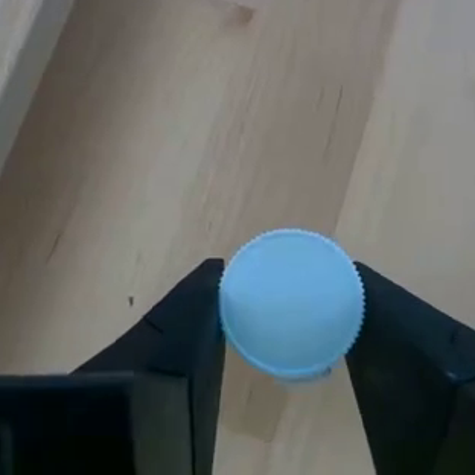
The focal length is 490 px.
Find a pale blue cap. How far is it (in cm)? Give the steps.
Position in the image: (290, 282)
Edge pixels: (291, 230), (291, 379)
Size in the image = 379 - 230 = 149 px
True size: about 2.6 cm
Depth = focal length * true size / size in the image = 490 * 2.6 / 149 = 8.6 cm
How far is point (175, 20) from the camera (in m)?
0.17
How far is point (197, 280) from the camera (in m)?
0.09
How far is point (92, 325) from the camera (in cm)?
15.1
